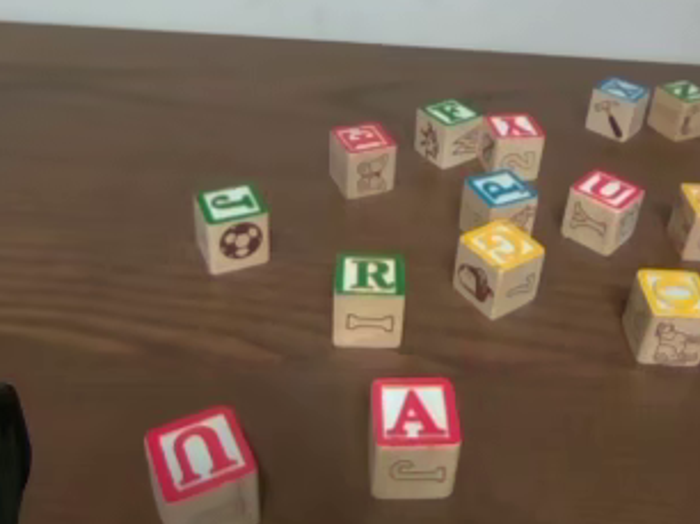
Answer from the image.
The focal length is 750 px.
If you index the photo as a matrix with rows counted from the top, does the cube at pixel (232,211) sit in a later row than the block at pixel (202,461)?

no

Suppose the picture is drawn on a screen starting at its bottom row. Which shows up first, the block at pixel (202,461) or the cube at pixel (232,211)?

the block

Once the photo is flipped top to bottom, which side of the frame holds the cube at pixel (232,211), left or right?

left

